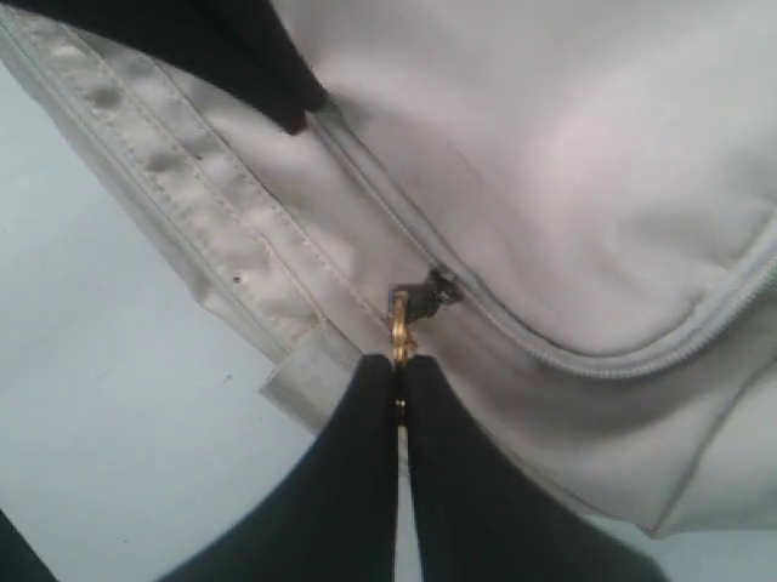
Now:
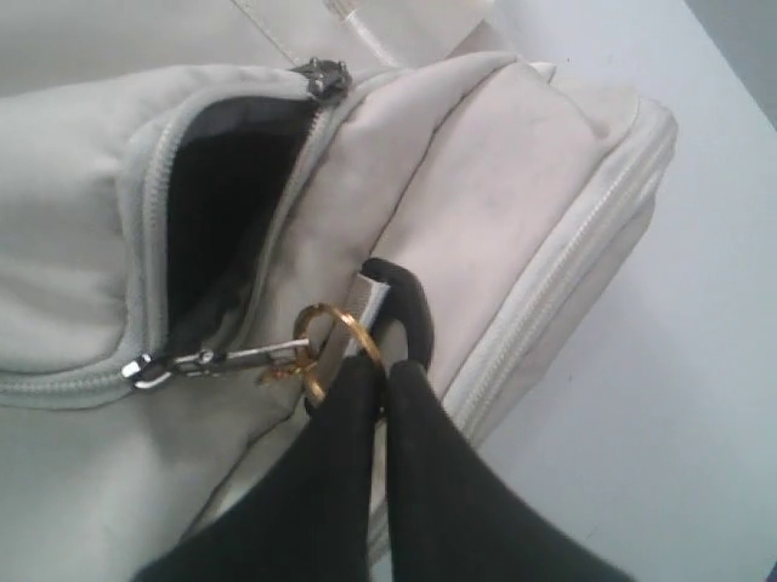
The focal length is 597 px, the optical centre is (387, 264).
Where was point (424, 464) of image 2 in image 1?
on the gripper
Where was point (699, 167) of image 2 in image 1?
out of view
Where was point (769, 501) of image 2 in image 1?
out of view
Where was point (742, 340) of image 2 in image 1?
out of view
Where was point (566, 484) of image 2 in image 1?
out of view
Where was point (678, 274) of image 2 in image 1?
out of view
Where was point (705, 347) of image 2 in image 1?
out of view
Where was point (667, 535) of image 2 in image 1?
out of view
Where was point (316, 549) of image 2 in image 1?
on the gripper
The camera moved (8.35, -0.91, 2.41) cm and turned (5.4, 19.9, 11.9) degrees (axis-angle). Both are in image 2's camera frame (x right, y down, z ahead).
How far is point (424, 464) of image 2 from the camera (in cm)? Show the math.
In image 1: it moves with the camera, so can't triangulate
Depth: about 8.3 cm
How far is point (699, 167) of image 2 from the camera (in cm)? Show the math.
In image 1: out of view, so can't triangulate
Depth: about 43.6 cm
